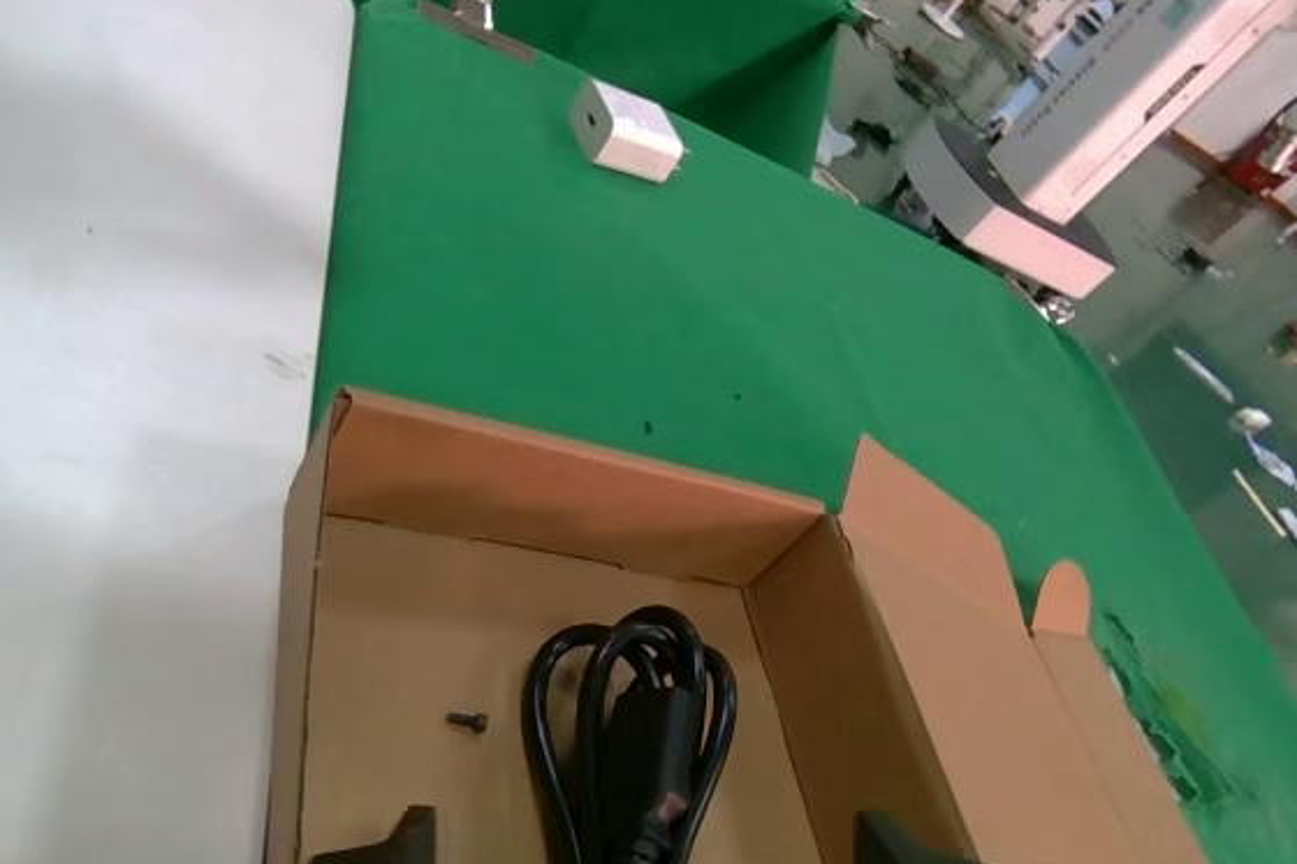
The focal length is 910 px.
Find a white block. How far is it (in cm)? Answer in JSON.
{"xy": [626, 135], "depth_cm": 49.8}
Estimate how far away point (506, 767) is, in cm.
25.6
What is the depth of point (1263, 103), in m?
5.393
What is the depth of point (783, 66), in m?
1.097
